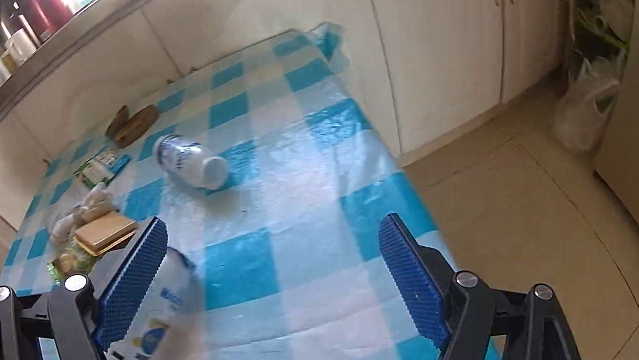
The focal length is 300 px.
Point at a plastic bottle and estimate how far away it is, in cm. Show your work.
Location: (188, 160)
Edges: (180, 178), (200, 143)
Span in pixels = sqrt((200 - 180)^2 + (178 - 143)^2) = 40 px
True span ≈ 3.7 cm
Distance from the camera = focal length * true span / span in pixels = 300 * 3.7 / 40 = 27.8 cm
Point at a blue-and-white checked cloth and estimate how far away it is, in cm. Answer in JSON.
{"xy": [296, 345], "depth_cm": 14.4}
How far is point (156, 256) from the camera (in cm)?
9.9
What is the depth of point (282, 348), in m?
0.15
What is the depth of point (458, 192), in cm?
75.6
